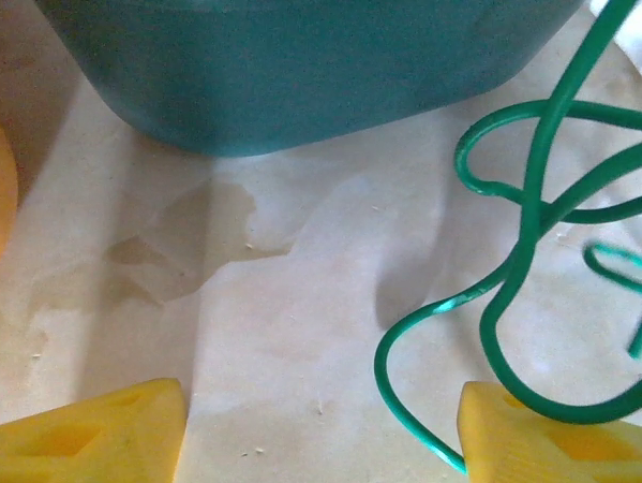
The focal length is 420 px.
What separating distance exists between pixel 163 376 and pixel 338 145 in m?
0.079

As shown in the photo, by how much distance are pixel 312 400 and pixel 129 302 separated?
0.051m

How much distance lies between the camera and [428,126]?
13.4cm

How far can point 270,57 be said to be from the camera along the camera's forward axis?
74 millimetres

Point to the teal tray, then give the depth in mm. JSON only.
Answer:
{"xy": [303, 62], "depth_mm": 79}

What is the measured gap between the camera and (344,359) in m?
0.104

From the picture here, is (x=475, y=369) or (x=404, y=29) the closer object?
(x=404, y=29)

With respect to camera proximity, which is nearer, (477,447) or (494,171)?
(477,447)

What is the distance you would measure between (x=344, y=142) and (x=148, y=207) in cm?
5.9

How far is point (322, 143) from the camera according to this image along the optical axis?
0.126 m

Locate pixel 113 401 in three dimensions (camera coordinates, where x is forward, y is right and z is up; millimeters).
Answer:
(78, -39, -30)

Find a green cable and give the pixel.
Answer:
(523, 234)

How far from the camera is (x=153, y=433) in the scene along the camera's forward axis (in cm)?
7.8

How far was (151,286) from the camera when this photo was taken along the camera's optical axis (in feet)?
0.344

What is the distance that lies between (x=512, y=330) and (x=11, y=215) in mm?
128

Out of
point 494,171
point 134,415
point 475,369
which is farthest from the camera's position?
point 494,171

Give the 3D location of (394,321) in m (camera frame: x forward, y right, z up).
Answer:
(0.110, 0.019, -0.021)

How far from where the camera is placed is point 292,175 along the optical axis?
0.121m

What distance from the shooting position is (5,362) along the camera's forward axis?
3.71 inches
